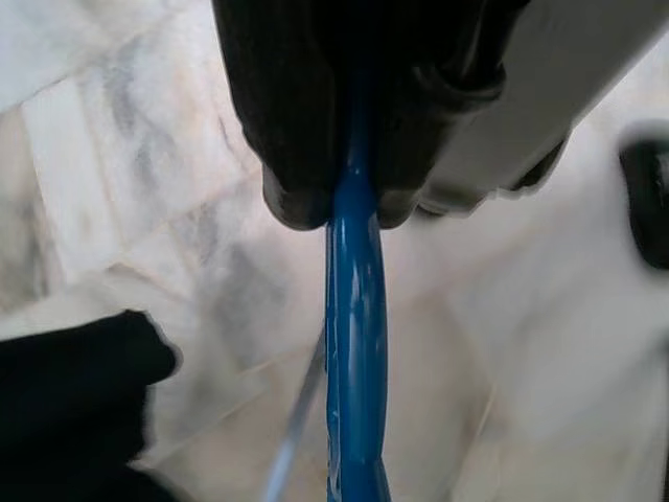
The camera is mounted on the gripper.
How far away from the viewer does the pale tiled floor at [116, 145] sit?
The pale tiled floor at [116, 145] appears at a camera distance of 67.1 cm.
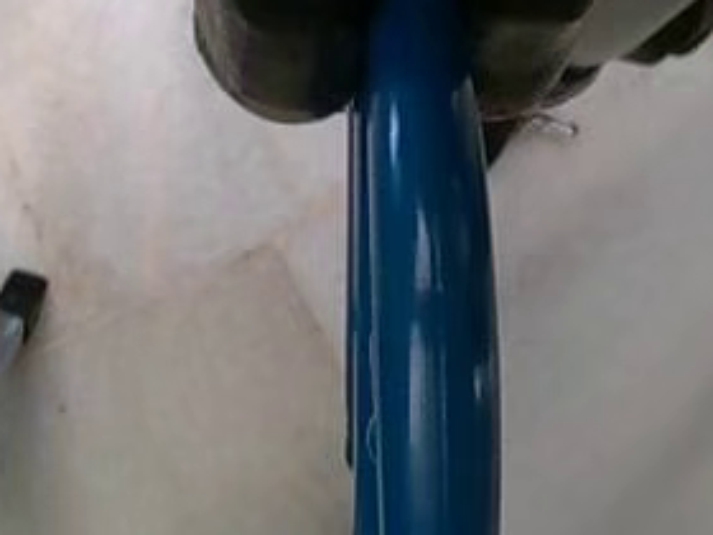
How far away from the viewer does pixel [604, 505] sit?
Pixel [604, 505] appears at a camera distance of 61.1 cm.
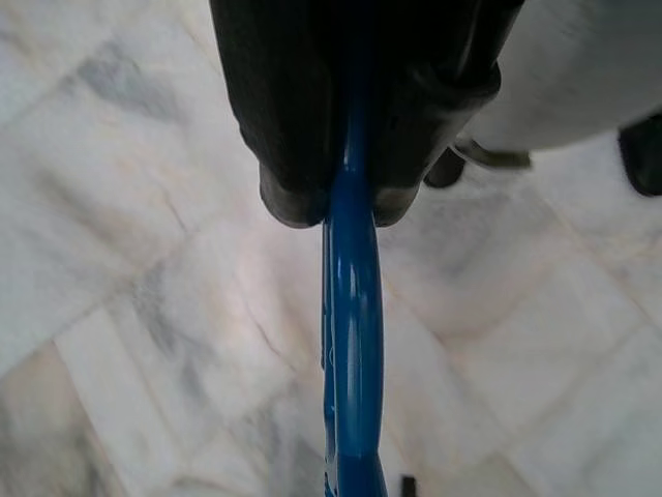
How far away from the viewer does pixel [484, 451] sit?
Pixel [484, 451] appears at a camera distance of 62.9 cm.
